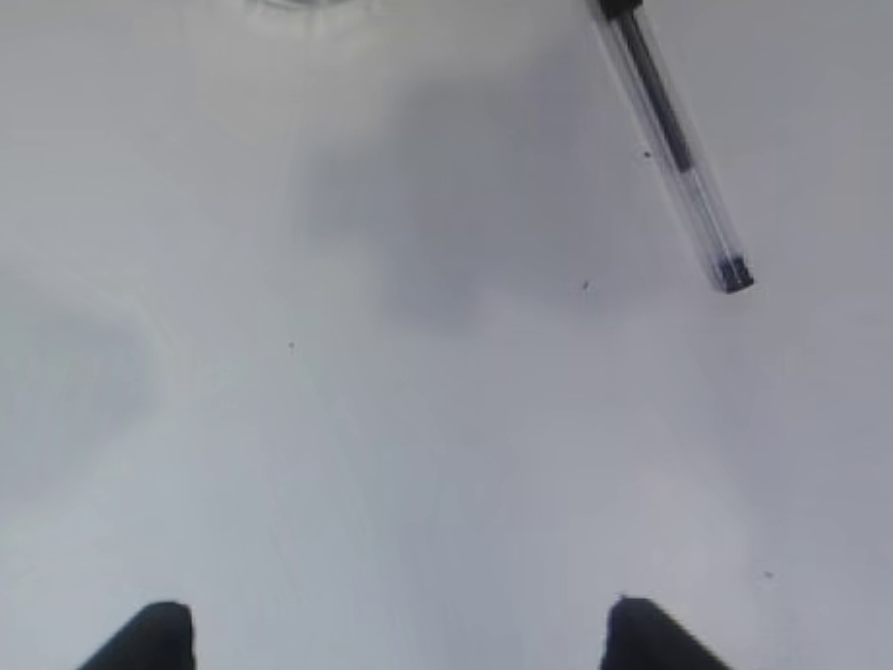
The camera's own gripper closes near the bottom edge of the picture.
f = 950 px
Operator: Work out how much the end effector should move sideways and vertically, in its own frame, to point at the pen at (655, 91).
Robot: right 7.3cm; up 6.2cm
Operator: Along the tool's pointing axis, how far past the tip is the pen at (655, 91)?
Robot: 18.0cm
